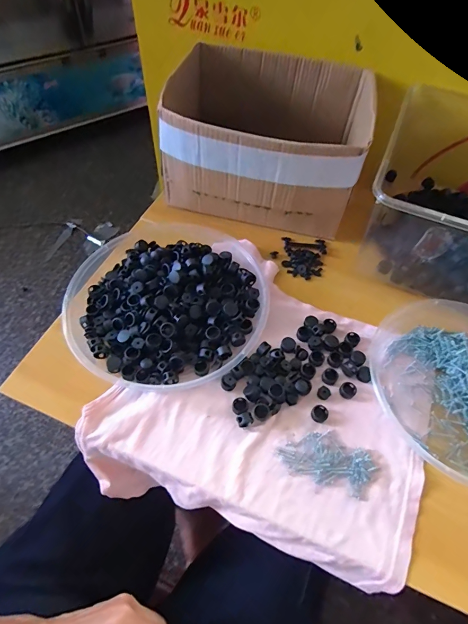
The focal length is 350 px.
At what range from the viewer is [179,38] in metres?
0.59

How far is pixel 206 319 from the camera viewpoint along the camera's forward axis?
0.41 m

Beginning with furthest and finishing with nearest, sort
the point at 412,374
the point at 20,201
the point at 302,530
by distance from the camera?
the point at 20,201, the point at 412,374, the point at 302,530

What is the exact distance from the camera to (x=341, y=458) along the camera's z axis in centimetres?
35.0

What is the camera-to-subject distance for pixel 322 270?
0.49 metres

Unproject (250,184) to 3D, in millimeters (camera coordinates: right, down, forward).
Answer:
(22, -168, 457)

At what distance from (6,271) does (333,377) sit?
3.669 ft

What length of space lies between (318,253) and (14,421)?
32.76 inches

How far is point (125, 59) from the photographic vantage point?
4.361ft

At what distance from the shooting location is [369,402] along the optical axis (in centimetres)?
38.5

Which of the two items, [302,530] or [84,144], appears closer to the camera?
[302,530]

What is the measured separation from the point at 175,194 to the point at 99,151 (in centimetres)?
105.1

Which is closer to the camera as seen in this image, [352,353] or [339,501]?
[339,501]

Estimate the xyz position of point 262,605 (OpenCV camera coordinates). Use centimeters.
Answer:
(3.3, 33.6, 40.0)

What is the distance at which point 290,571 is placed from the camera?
1.348ft

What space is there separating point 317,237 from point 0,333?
94.1 centimetres

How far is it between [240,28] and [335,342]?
507 mm

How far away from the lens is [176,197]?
532 millimetres

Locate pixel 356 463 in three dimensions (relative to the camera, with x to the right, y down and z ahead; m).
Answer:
(0.122, 0.150, 0.345)

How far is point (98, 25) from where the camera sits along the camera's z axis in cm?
122.0

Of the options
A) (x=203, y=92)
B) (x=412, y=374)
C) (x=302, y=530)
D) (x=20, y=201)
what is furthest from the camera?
(x=20, y=201)

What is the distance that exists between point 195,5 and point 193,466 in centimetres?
66.1
